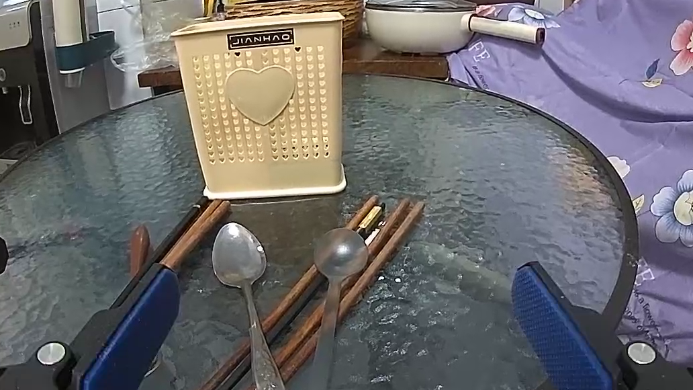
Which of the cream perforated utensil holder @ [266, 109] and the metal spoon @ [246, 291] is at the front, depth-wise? The metal spoon is nearer the lens.
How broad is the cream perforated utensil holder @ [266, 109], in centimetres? The cream perforated utensil holder @ [266, 109]: about 13.2 cm.
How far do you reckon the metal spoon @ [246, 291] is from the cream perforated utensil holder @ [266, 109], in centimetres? That's roughly 15.5 cm.
